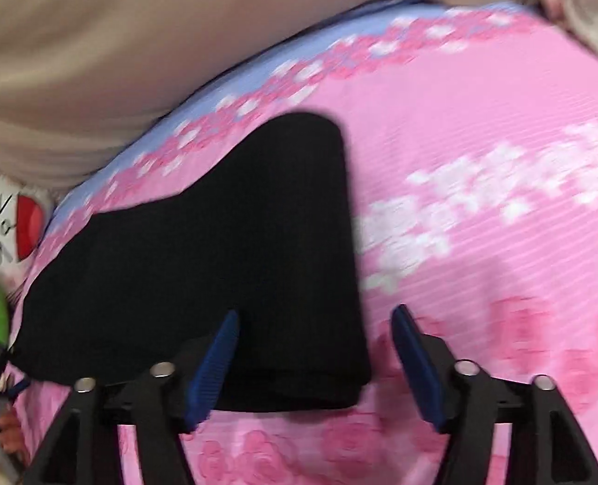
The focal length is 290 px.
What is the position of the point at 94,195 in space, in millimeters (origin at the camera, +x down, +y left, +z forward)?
(-93, 416, 466)

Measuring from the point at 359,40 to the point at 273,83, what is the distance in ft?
0.429

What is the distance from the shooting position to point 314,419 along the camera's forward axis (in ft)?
0.387

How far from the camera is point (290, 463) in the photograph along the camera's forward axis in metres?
0.108

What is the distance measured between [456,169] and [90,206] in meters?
0.585

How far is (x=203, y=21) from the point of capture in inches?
10.98

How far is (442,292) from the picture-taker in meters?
0.124

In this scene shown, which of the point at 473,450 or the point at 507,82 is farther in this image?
the point at 507,82

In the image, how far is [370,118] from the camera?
21.5 centimetres

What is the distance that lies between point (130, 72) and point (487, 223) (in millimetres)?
468

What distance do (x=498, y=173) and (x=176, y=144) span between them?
0.395 metres

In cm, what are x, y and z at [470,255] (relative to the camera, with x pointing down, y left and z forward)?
(0.7, -8.7, 12.7)

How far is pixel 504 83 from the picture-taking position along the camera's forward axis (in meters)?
0.175

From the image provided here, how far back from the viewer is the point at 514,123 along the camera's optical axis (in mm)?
152

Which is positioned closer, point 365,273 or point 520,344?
point 520,344

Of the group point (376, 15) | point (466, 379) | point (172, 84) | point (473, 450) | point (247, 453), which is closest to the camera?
point (473, 450)

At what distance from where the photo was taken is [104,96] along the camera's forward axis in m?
0.339

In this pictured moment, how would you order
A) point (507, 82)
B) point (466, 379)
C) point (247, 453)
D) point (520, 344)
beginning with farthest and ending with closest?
point (507, 82), point (247, 453), point (520, 344), point (466, 379)

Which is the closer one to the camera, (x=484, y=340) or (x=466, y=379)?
(x=466, y=379)

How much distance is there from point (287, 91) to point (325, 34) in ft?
0.503

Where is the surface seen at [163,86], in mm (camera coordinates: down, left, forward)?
(-249, 222, 374)

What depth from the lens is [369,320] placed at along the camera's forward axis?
0.442ft

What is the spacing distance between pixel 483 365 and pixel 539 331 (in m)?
0.032
